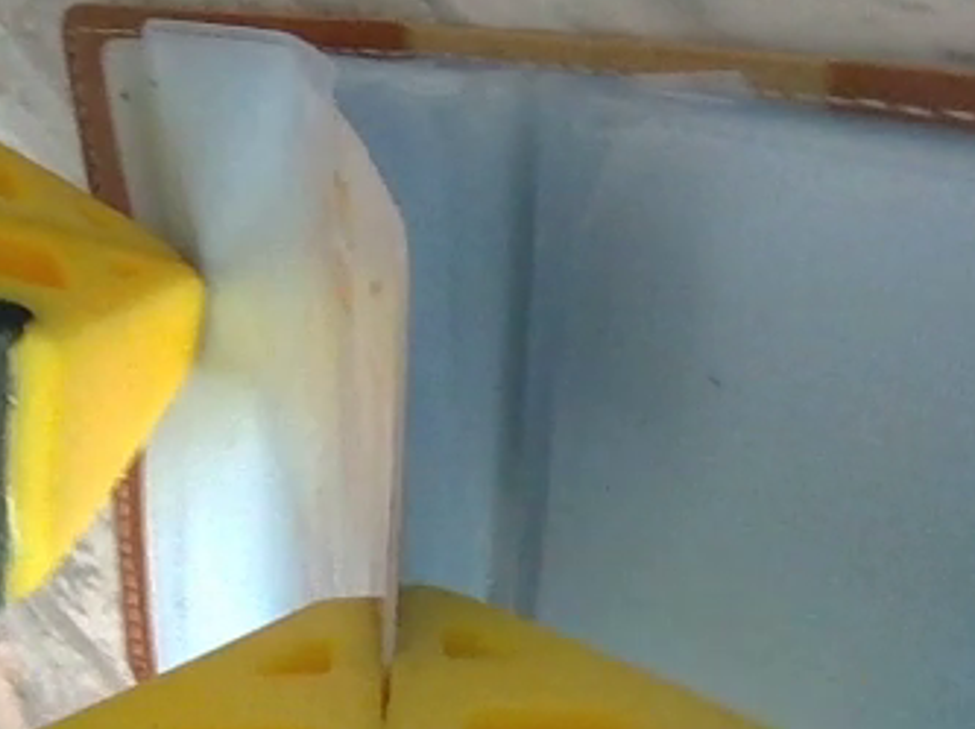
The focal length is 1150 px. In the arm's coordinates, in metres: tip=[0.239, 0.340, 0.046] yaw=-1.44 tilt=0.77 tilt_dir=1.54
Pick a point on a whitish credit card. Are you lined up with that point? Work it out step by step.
Whitish credit card: at (364, 349)
Spot straight below the gripper: (576, 510)
Gap right in the image ≈ -0.021 m
Gap up in the image ≈ 0.014 m
Image right, in the arm's axes = (cos(yaw), sin(yaw)) = (cos(-1.44), sin(-1.44)) = (0.130, -0.991)
Image up, in the arm's axes = (-sin(yaw), cos(yaw)) = (0.991, 0.130)
Move = gap right × image right + gap up × image up = -0.021 × (0.130, -0.991) + 0.014 × (0.991, 0.130) = (0.011, 0.023) m
New position = tip + move = (0.239, 0.340) + (0.011, 0.023) = (0.250, 0.363) m
Distance to move = √(0.011² + 0.023²) = 0.025 m
Lined up (within 0.02 m)? 0.025 ≥ 0.02, so no
